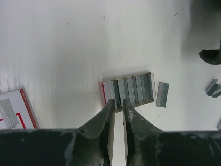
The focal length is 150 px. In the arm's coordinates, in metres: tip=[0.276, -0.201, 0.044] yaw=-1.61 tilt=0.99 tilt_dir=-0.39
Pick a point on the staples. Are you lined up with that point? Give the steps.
Staples: pixel (134, 88)
Going straight down, the gripper lands at: (105, 99)
Error right in the image: about 0.040 m
Error up in the image: about 0.013 m
Image right, in the arm's axes = (cos(yaw), sin(yaw)) = (cos(-1.61), sin(-1.61)) = (-0.039, -0.999)
Image up, in the arm's axes = (-sin(yaw), cos(yaw)) = (0.999, -0.039)
Move = error right * image right + error up * image up = 0.040 * (-0.039, -0.999) + 0.013 * (0.999, -0.039) = (0.011, -0.040) m
Goal = tip + move = (0.276, -0.201) + (0.011, -0.040) = (0.287, -0.241) m
Length of the move = sqrt(0.011^2 + (-0.040)^2) = 0.041 m
Lined up (within 0.02 m)? 0.041 >= 0.02, so no
